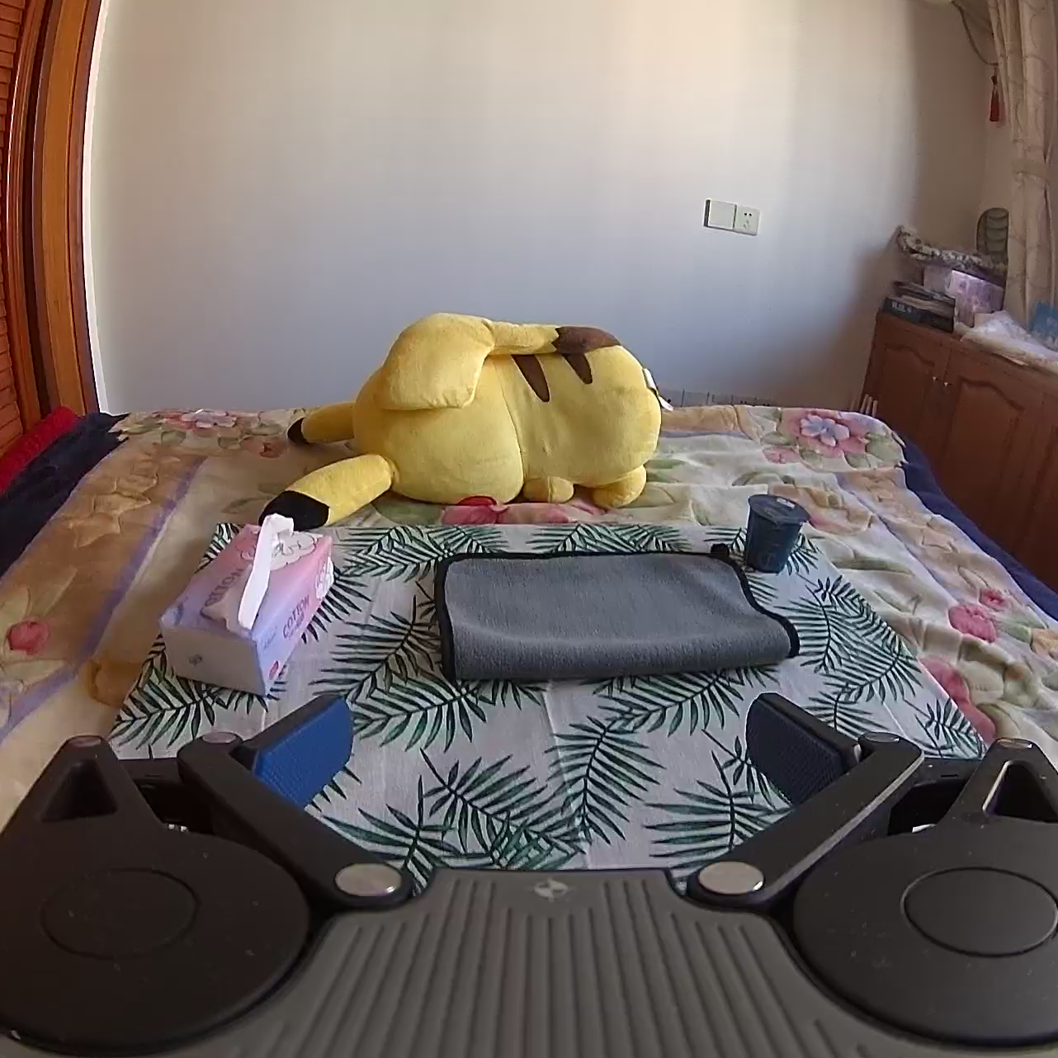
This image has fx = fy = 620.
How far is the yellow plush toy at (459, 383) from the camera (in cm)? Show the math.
Physical span ≈ 22.9 cm
Endpoints: (456, 314), (466, 503)
Span in the image = √((466 − 456)² + (503 − 314)²) = 189 px
Depth = focal length × physical span / span in the image = 620 × 22.9 / 189 = 75.1 cm
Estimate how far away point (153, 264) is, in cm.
134.6
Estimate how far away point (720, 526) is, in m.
0.761
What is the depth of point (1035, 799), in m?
0.068
